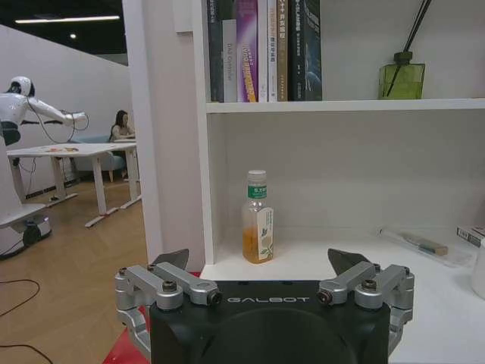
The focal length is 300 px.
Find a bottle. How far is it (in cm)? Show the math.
Location: (256, 214)
Edges: (257, 171), (257, 263)
Size in pixels = 263 - 171 = 92 px
True size ≈ 20.4 cm
Depth = focal length · true size / size in pixels = 300 · 20.4 / 92 = 66.5 cm
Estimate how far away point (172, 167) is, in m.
0.872
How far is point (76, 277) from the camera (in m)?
2.069
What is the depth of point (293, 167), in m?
0.835
